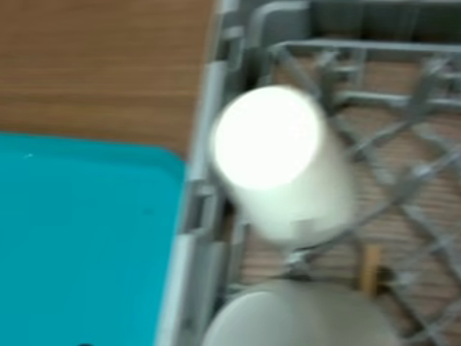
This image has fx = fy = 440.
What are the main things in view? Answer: Two pale rounded objects, a lattice rack, a flat panel, a wooden surface
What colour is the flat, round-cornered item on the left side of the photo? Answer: Turquoise blue
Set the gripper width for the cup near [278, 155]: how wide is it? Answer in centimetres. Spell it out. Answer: Six centimetres.
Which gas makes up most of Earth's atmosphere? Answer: Nitrogen
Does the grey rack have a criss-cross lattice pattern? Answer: Yes, it does
